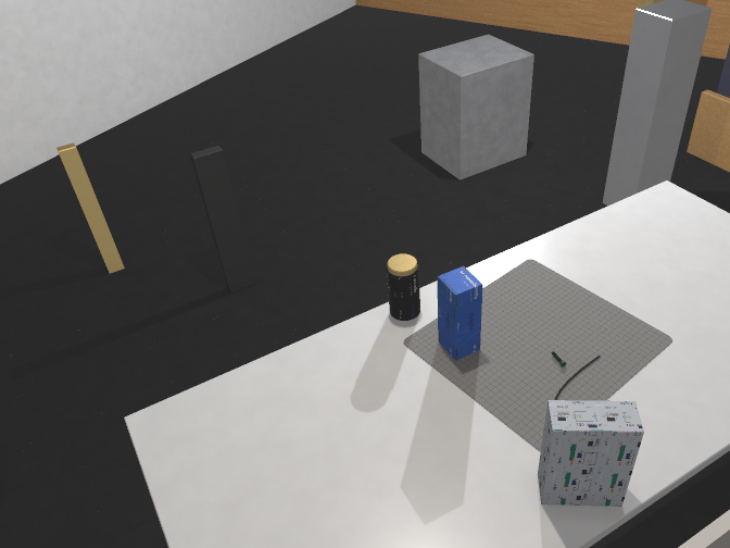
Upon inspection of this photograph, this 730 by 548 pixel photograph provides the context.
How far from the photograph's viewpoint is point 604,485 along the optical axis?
1107 millimetres

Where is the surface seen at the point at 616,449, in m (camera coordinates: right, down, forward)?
(0.408, 0.285, 1.043)

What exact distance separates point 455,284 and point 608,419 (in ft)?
1.419

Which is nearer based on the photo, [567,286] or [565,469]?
[565,469]

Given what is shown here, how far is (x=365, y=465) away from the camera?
1258 millimetres

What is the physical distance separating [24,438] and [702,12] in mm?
2775

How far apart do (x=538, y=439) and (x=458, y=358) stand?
261 millimetres

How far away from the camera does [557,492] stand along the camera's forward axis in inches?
44.52

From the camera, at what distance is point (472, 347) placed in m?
1.447

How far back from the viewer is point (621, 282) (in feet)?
5.266

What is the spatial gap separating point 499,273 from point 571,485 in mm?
666

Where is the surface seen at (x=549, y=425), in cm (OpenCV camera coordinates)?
(30.4, 25.0, 106.4)

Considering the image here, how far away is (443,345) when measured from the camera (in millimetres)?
1477

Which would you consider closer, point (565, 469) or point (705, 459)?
point (565, 469)

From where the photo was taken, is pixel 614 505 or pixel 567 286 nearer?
pixel 614 505

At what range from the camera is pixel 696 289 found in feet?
5.118

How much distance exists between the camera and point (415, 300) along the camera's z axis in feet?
5.014
